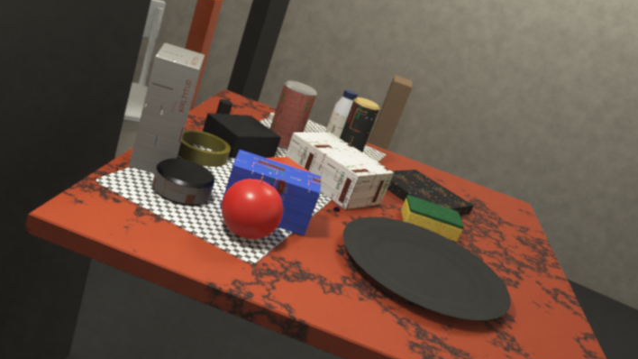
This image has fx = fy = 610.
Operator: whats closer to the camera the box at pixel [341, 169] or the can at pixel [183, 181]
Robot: can
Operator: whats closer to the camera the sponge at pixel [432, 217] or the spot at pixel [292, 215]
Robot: spot at pixel [292, 215]
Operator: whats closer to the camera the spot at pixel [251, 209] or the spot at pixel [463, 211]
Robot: spot at pixel [251, 209]
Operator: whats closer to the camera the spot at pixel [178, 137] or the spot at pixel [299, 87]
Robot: spot at pixel [178, 137]
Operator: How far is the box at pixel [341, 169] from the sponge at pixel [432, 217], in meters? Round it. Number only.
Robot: 0.18
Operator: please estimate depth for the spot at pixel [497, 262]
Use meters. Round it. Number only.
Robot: 1.04
